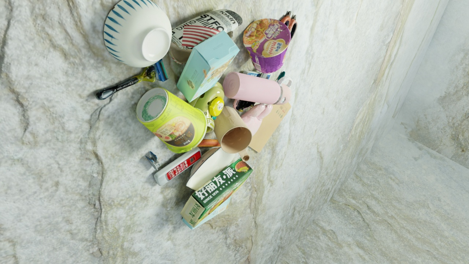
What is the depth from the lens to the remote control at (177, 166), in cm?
86.3
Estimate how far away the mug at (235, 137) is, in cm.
88.1
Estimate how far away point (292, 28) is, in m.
0.901
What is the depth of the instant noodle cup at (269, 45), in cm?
82.9
